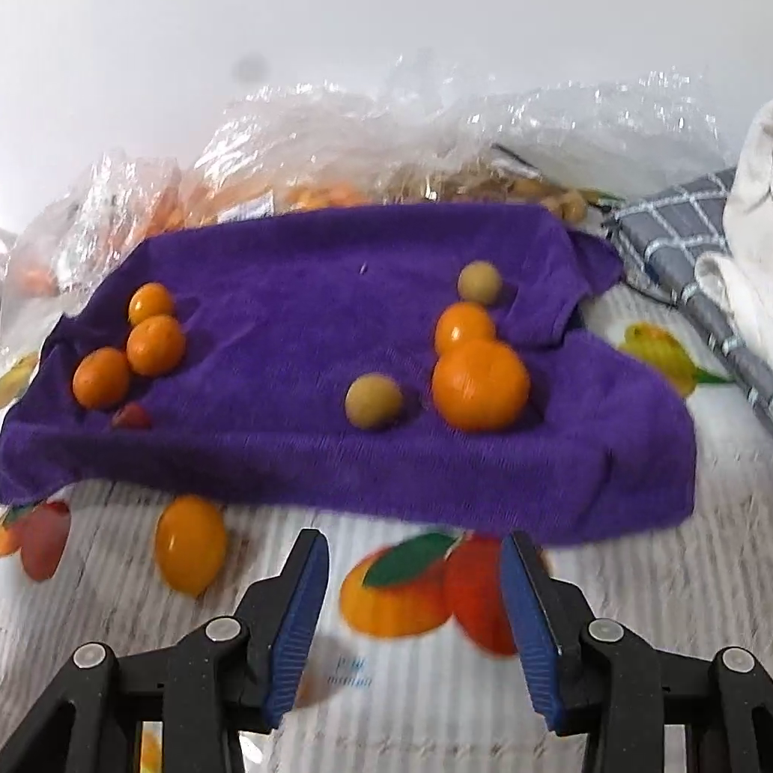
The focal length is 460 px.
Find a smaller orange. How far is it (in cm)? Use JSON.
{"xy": [463, 327], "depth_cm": 21.8}
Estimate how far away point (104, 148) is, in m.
0.370
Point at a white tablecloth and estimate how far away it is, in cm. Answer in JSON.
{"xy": [442, 755], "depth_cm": 13.1}
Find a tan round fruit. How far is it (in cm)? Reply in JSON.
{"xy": [373, 400], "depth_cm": 20.5}
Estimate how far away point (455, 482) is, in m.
0.172
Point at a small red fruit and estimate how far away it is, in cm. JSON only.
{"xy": [132, 416], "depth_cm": 21.3}
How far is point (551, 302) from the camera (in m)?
0.224
